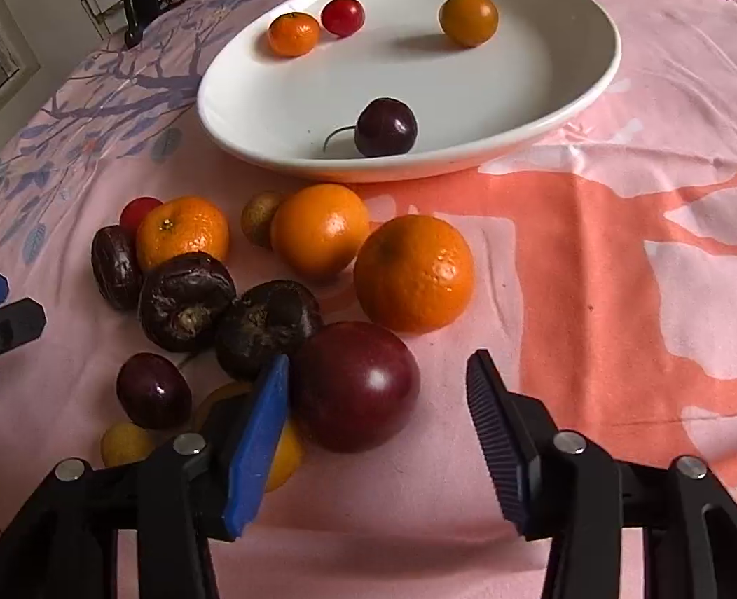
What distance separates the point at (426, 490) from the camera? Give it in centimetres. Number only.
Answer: 12.6
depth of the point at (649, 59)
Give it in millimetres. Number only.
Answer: 201
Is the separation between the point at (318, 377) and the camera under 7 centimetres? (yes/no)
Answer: No.
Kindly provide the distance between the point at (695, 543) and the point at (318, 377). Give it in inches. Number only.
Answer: 3.9
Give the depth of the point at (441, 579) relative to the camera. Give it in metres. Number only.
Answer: 0.105
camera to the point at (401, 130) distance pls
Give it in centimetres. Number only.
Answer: 17.5
